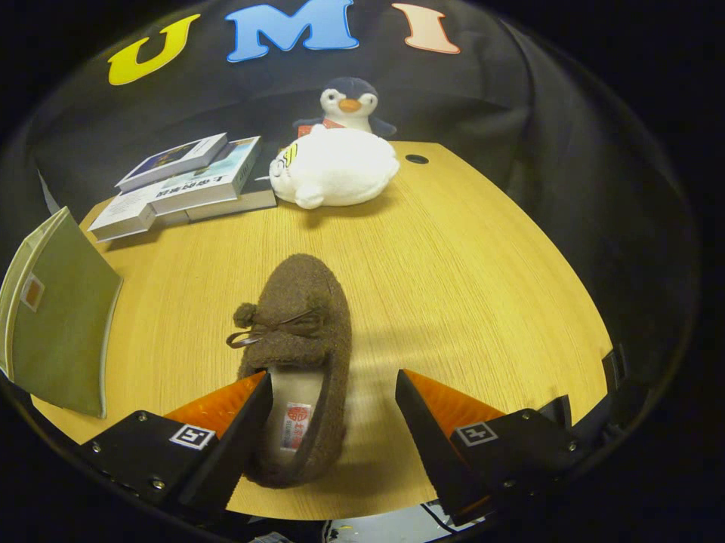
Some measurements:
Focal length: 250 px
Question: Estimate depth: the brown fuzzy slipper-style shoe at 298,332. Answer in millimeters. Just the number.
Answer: 164

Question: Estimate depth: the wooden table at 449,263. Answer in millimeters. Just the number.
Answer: 302

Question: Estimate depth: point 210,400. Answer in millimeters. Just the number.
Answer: 89

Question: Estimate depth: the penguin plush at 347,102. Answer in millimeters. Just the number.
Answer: 326

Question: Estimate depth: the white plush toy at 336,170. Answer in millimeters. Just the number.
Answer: 307

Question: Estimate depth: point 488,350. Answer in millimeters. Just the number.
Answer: 229

